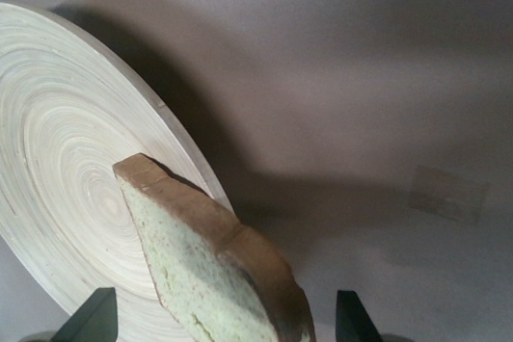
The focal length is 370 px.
how much sideways and how much vertical for the gripper to target the round light-wood plate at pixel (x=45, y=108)
A) left by 13.3 centimetres and down by 8.6 centimetres
B) left by 13.3 centimetres and up by 8.6 centimetres
C) right by 13.3 centimetres and up by 8.6 centimetres
D) right by 13.3 centimetres and down by 8.6 centimetres
B)
whats the distance to the bread from the gripper fingers
1.1 centimetres
Work out how far the round light-wood plate is from the camera's viewpoint.
A) 52.8 centimetres
B) 108.7 centimetres
C) 25.7 centimetres
D) 12.5 centimetres
C)
